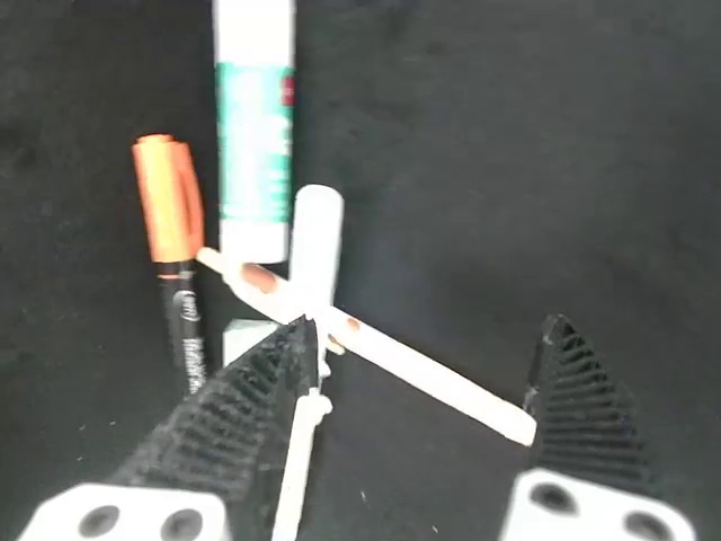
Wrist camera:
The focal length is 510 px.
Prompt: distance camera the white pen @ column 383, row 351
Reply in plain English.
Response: It's 7.3 inches away.

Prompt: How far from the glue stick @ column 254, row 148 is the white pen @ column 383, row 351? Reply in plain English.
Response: Roughly 3.3 inches.

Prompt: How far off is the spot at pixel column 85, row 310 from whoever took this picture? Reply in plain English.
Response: Approximately 7.3 inches.

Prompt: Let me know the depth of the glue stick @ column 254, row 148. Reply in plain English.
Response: It's roughly 6.4 inches from the lens.

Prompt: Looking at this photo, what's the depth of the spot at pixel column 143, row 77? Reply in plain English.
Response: The spot at pixel column 143, row 77 sits about 6.7 inches away.

